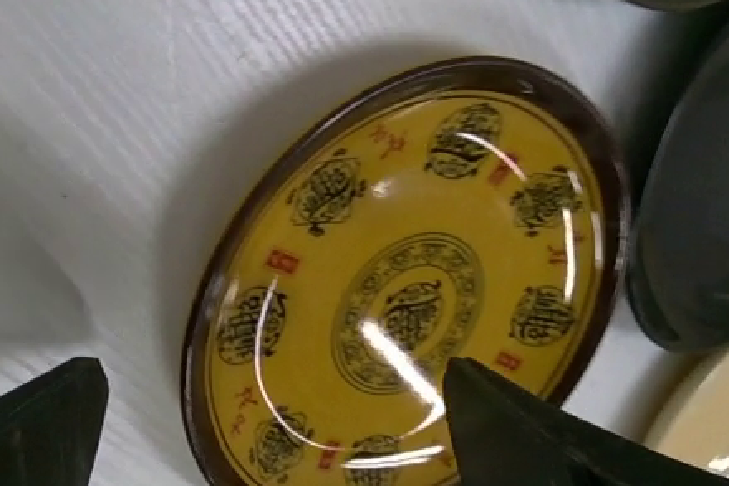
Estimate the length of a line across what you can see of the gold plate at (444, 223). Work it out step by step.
Physical size ≈ 14.8 cm
Opposite edges: (208, 475), (599, 114)
Size in the image = sqrt((599 - 208)^2 + (475 - 114)^2) = 532 px
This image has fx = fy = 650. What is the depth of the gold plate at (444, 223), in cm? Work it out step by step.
Depth = focal length * physical size / size in the image = 650 * 14.8 / 532 = 18.1 cm
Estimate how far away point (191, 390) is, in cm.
16.3
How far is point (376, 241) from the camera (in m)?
0.180
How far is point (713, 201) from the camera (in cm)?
24.1
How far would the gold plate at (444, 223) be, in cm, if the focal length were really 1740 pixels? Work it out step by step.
Depth = focal length * physical size / size in the image = 1740 * 14.8 / 532 = 48.4 cm
